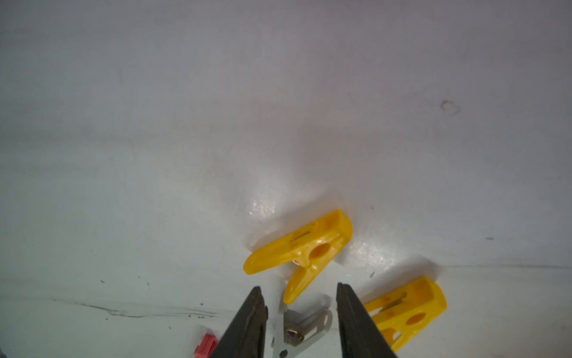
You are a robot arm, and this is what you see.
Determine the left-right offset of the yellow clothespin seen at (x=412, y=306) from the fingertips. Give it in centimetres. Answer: right by 5.7 cm
